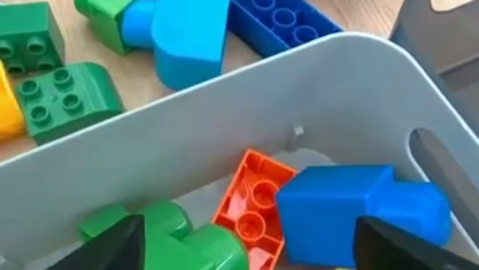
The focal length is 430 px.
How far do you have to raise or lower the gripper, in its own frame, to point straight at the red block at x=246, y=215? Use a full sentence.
The TCP, moving up or down in the gripper's own frame to center on the red block at x=246, y=215, needs to go 3 centimeters down.
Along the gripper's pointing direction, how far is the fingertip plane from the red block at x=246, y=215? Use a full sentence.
To be level with the red block at x=246, y=215, the gripper must still advance 7 centimeters.
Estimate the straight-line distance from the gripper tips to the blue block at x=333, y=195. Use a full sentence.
The blue block at x=333, y=195 lies roughly 6 centimeters from the fingertips.
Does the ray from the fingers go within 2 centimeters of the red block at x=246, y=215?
No
